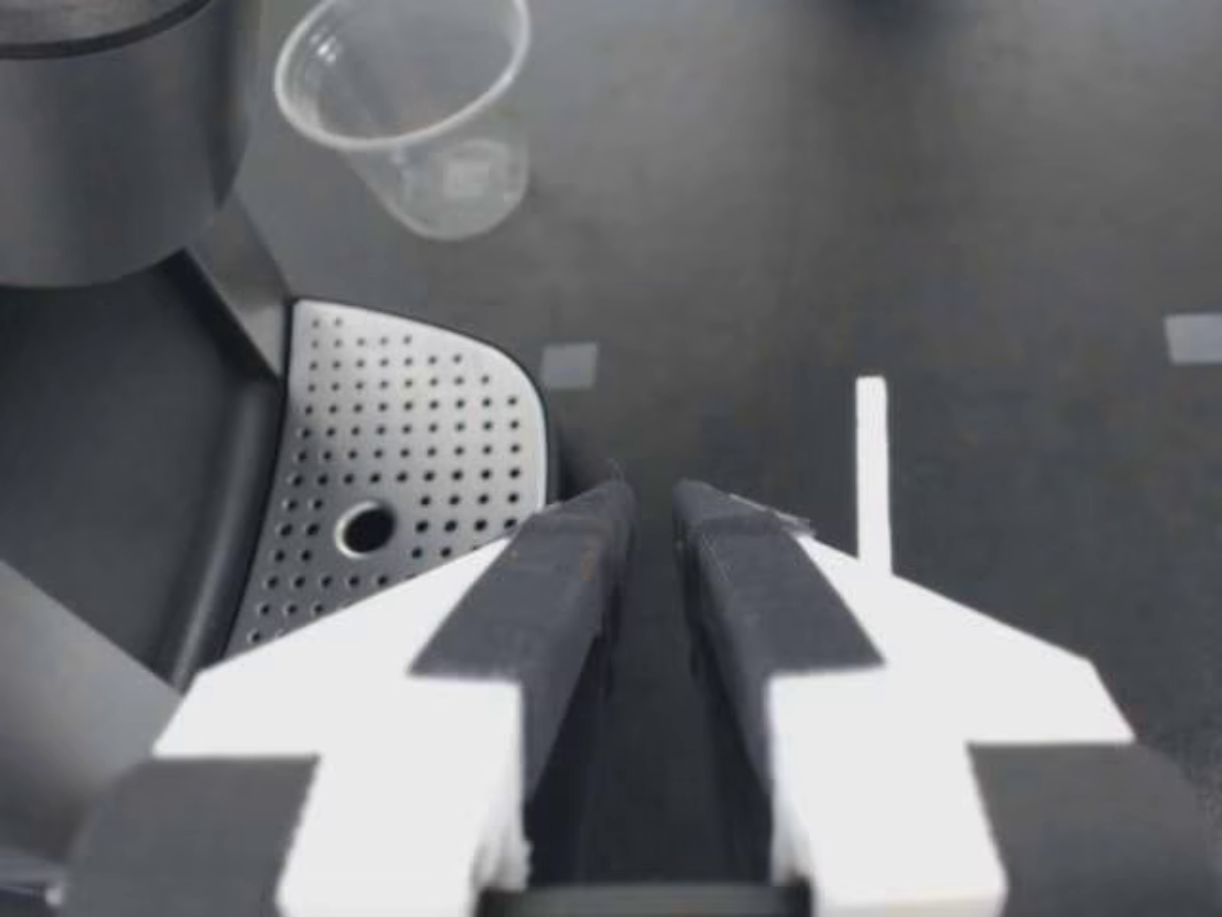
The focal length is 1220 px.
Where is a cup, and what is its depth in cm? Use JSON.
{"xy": [401, 85], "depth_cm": 51.3}
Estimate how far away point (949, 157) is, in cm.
46.8
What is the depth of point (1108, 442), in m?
0.397
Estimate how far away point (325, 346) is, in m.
0.448
